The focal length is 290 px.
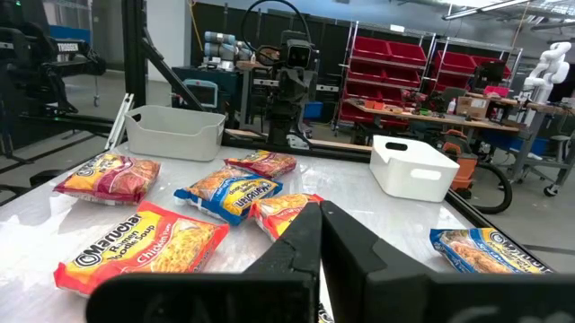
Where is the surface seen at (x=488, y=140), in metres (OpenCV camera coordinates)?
(2.380, -0.270, 3.434)

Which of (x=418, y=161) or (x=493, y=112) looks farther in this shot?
(x=493, y=112)

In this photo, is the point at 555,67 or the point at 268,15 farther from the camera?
the point at 268,15

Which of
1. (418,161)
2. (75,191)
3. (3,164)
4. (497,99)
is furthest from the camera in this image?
(497,99)

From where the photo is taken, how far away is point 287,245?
0.229 feet

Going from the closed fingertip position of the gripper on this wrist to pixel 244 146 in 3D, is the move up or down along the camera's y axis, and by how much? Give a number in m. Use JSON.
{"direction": "up", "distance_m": 0.060}

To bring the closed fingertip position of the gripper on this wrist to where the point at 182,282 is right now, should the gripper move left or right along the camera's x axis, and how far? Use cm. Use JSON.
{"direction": "left", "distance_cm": 2.3}

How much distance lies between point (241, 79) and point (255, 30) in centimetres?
224.1

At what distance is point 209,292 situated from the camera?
35mm

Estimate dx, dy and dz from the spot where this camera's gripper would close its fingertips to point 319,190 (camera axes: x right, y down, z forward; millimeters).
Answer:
(50, 36, 461)

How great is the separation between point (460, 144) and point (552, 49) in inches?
48.15

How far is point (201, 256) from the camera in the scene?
30.9cm

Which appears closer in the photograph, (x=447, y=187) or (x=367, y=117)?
(x=447, y=187)

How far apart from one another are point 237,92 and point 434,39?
10.900ft

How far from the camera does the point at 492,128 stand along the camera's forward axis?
10.087 ft

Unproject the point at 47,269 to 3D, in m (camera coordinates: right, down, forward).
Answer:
(-0.247, 0.109, 0.294)

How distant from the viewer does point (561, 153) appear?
3.16 m

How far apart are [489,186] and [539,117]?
0.85m

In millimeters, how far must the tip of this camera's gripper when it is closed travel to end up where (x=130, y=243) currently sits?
275

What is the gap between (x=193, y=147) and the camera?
60.7 cm

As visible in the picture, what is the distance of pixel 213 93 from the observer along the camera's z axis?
2659 millimetres

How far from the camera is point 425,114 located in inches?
123.83

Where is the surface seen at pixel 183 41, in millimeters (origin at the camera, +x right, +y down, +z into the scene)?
(-1555, -1799, 4280)

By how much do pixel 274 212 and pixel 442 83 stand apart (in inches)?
187.99

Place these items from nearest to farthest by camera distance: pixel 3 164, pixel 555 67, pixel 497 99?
pixel 3 164 < pixel 555 67 < pixel 497 99

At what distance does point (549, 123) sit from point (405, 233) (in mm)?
3728

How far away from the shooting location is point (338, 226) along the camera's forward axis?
82mm
